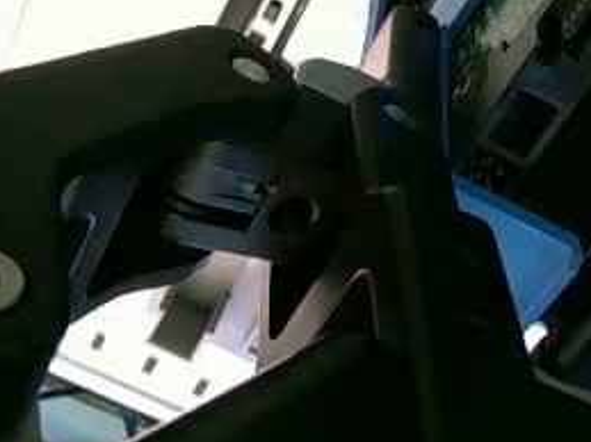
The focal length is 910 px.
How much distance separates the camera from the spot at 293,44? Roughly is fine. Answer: About 13 in
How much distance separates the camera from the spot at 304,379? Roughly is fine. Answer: About 3 in
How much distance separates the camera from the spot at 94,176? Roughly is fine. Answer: About 4 in
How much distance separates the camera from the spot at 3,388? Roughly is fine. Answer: About 3 in
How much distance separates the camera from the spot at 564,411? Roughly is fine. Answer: About 3 in
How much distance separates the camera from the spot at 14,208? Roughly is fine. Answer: About 3 in
